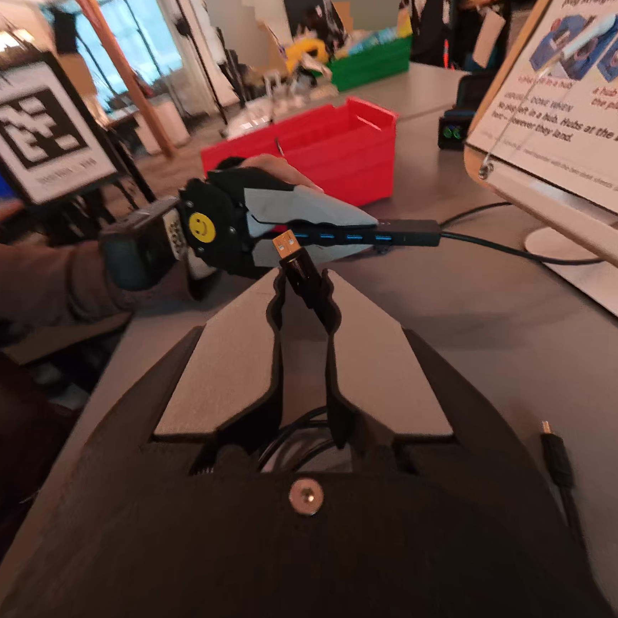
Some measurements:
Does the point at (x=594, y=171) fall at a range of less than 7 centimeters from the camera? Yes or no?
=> no
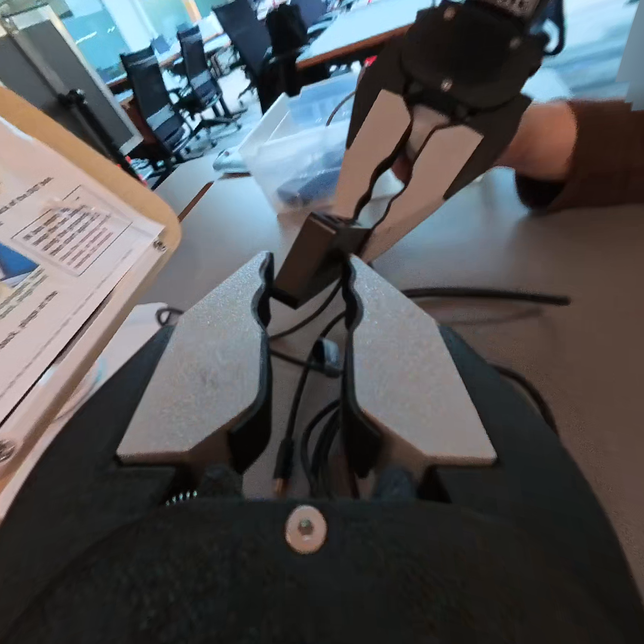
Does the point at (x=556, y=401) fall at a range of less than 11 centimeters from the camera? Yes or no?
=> no
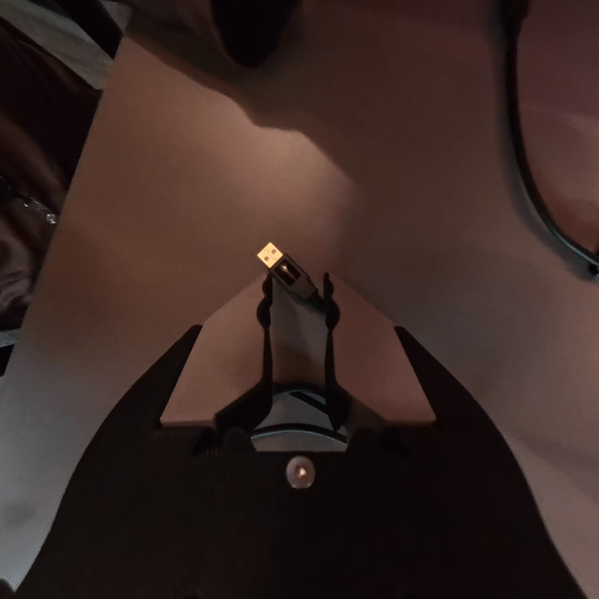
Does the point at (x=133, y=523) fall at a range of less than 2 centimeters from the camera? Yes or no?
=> no
